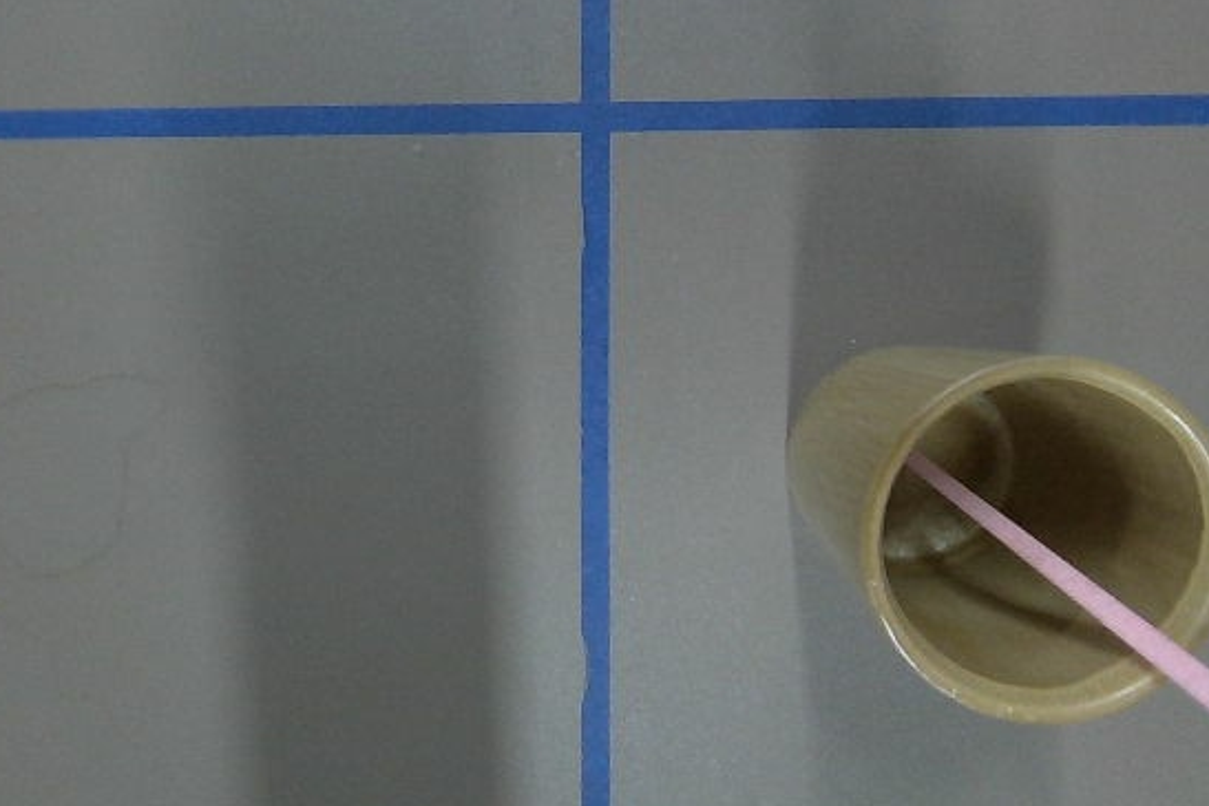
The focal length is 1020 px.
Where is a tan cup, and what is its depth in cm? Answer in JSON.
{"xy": [1077, 447], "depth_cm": 29.3}
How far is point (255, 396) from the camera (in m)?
0.36
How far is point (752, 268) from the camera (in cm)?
35.2
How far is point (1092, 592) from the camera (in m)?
0.23
